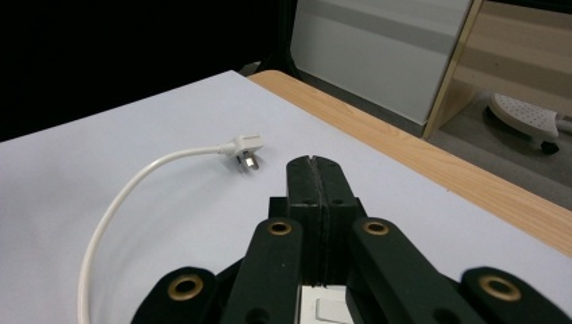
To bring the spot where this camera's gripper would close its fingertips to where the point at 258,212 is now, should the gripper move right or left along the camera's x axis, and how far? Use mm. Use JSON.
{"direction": "left", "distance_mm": 35}

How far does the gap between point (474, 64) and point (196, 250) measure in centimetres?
135.0

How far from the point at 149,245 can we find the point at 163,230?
0.018 m

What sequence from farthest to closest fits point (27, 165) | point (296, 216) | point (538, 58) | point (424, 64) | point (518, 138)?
point (518, 138)
point (424, 64)
point (538, 58)
point (27, 165)
point (296, 216)

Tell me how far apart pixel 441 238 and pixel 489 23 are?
3.926 ft

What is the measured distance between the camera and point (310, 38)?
168.8 cm

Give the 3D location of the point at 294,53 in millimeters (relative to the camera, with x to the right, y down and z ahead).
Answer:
(57, -675, 1824)

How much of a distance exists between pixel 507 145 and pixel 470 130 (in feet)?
0.600

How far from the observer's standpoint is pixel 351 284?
7.3cm

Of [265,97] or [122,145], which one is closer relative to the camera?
[122,145]

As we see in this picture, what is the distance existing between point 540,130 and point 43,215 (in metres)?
1.830

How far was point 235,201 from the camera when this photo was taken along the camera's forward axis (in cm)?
29.5

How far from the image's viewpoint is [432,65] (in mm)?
1283

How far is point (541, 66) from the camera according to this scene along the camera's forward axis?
1050 mm

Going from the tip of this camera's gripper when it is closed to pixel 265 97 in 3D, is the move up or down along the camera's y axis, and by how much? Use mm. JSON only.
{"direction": "up", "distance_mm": 107}

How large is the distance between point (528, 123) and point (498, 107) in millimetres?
163

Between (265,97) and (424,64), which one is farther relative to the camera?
(424,64)

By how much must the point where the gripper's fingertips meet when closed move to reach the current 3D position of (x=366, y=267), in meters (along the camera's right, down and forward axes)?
(0.008, 0.016, -0.050)

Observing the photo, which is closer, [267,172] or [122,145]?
[267,172]

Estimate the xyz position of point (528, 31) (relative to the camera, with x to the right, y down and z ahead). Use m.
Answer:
(0.862, -0.462, 1.035)

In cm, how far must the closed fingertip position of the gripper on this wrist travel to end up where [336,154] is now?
24.9

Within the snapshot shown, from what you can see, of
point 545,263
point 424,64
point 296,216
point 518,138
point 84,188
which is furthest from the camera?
point 518,138

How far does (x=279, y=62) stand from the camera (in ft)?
5.035

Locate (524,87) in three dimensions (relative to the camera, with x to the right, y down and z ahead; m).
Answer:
(0.910, -0.285, 1.110)

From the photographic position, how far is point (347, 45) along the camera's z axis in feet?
5.050

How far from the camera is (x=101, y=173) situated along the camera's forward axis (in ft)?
1.057

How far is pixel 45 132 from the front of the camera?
377 mm
